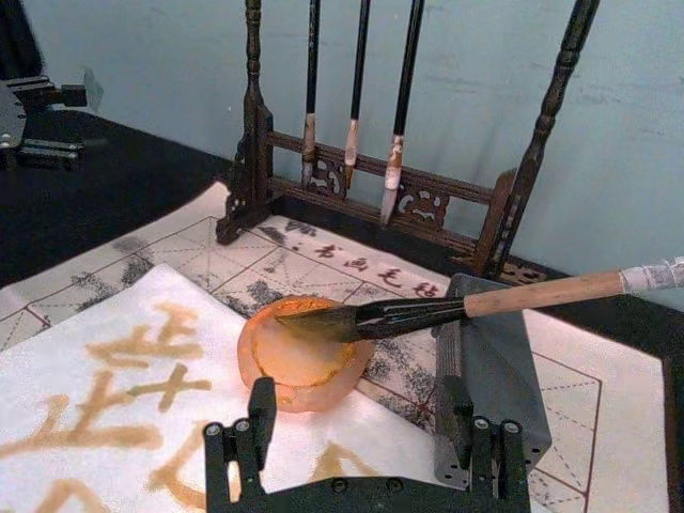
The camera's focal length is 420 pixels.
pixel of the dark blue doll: Not found
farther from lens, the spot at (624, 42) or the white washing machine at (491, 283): White washing machine not found
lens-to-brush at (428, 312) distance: 26.1 centimetres
